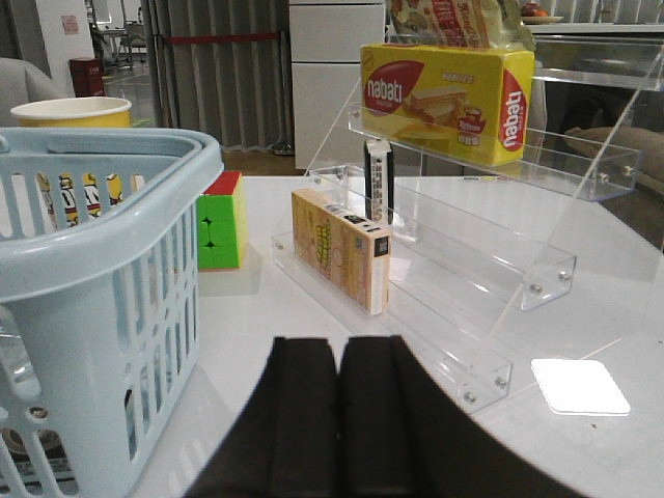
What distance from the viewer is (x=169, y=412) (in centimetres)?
35.7

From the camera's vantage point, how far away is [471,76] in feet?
1.398

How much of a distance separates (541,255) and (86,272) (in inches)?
10.79

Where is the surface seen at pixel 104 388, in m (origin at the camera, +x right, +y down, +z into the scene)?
(-0.112, 0.076, 0.258)

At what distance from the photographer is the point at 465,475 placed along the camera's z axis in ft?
0.225

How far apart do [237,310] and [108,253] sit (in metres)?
0.298

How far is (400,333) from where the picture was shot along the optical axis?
463 millimetres

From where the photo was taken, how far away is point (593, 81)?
378 millimetres

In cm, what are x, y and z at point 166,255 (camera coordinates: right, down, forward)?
(-9.7, 1.1, 30.6)

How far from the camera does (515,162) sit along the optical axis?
443 millimetres

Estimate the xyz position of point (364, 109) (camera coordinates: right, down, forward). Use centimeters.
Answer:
(4.0, -14.1, 56.5)

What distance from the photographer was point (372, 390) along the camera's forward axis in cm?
9.5

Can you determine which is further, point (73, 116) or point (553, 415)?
point (73, 116)

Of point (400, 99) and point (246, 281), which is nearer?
point (400, 99)

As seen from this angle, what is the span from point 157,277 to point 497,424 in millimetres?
252

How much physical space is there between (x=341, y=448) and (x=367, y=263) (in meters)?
0.380

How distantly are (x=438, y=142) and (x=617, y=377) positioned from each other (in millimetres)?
246

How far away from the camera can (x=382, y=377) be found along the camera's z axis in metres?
0.099

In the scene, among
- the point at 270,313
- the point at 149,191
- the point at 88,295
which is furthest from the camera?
the point at 270,313

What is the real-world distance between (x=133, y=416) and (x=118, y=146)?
7.93 inches

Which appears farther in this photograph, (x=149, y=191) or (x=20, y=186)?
(x=20, y=186)

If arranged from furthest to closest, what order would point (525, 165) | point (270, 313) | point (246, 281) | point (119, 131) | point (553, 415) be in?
1. point (246, 281)
2. point (270, 313)
3. point (525, 165)
4. point (119, 131)
5. point (553, 415)

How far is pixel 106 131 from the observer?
0.396m
